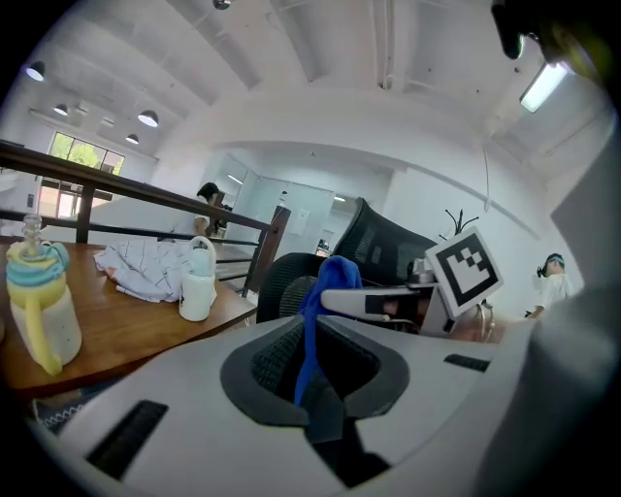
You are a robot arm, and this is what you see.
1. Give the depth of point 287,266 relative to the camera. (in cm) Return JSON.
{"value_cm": 23.3}
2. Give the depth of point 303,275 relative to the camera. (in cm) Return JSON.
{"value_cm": 24.7}
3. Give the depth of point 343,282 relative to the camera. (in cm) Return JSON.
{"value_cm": 17.4}
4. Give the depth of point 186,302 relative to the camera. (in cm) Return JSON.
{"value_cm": 28.8}
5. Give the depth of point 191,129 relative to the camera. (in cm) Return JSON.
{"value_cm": 272.7}
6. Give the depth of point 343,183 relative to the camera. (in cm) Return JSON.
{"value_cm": 338.6}
